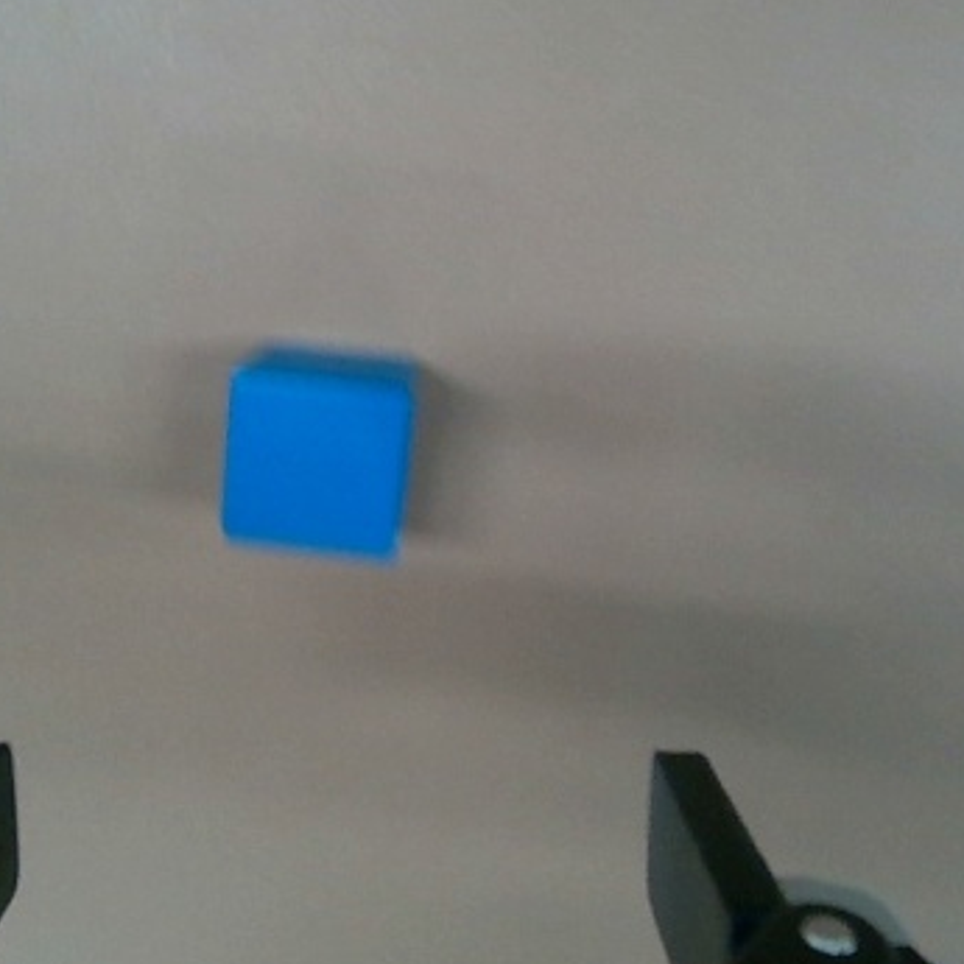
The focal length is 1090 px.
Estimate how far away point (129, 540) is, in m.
0.360
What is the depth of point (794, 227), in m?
0.330
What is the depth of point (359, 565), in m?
0.358
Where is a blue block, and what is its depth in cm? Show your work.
Position in the image: (319, 454)
Endpoints: (223, 441), (409, 462)
Apparent span = sqrt((409 - 223)**2 + (462 - 441)**2) = 187 px
True span ~ 5.3 cm
Distance from the camera = focal length * true span / apparent span = 1090 * 5.3 / 187 = 30.9 cm
